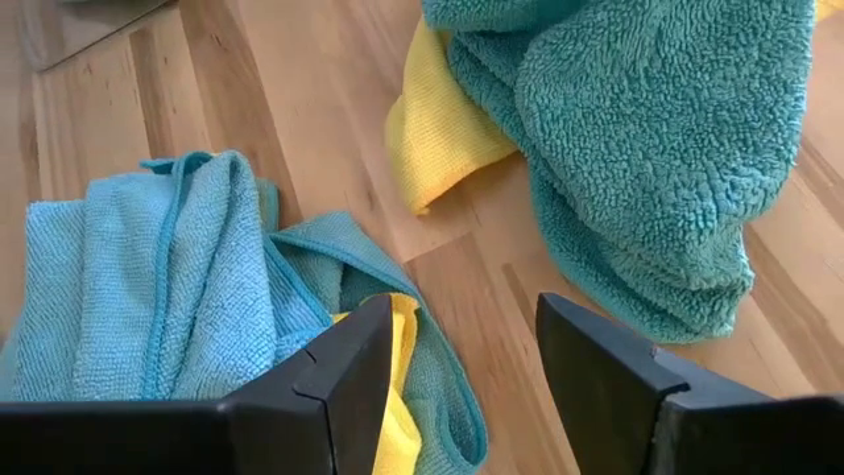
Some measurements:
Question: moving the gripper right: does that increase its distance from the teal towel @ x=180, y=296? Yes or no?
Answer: Yes.

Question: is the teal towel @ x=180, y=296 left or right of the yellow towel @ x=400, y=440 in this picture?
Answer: Left.

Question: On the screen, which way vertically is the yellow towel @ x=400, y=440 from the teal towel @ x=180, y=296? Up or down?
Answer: Down.

